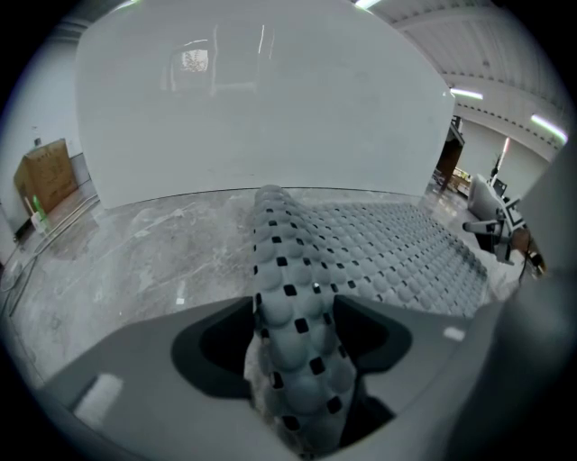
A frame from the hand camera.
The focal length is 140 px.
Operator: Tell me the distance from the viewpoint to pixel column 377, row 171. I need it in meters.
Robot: 0.387 m.
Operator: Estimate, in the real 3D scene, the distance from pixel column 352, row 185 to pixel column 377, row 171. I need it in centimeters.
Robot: 10.7 cm.
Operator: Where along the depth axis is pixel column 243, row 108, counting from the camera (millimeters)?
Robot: 210 mm.
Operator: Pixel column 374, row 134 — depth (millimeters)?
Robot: 304 mm.
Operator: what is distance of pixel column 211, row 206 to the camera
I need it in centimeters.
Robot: 24.9 cm.
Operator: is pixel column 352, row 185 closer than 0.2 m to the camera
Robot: No.
